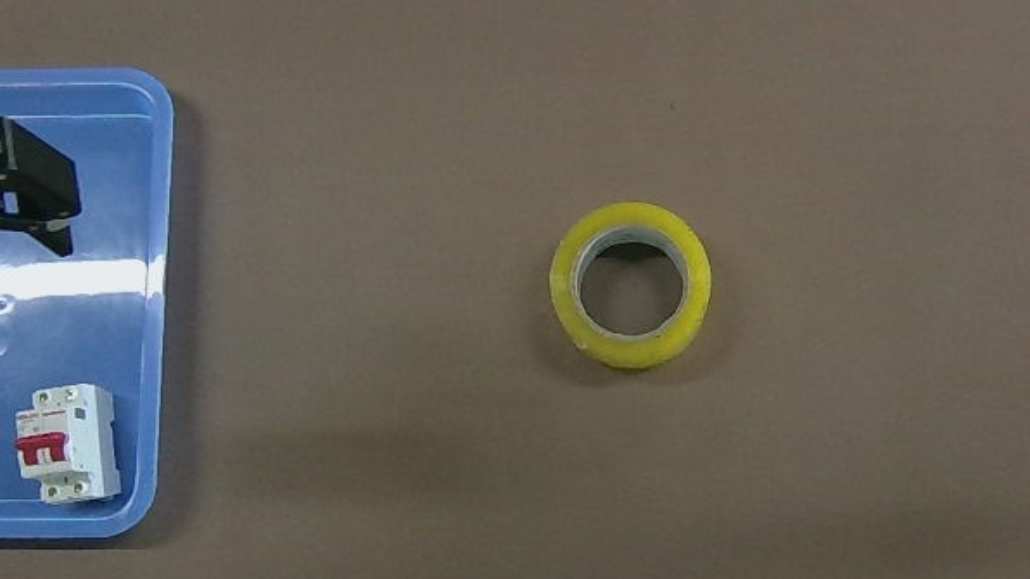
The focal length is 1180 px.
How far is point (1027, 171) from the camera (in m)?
0.876
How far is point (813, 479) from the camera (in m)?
0.847
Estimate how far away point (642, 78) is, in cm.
88.0
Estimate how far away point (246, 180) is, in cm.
87.5
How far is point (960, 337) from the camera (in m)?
0.855
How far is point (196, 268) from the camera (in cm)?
86.0
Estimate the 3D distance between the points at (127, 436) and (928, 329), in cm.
57.7
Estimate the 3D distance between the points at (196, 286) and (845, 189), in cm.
47.9
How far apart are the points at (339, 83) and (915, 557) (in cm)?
54.6
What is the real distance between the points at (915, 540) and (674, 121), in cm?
35.2
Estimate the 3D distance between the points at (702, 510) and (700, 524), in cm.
1.0
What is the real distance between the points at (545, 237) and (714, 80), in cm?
17.3
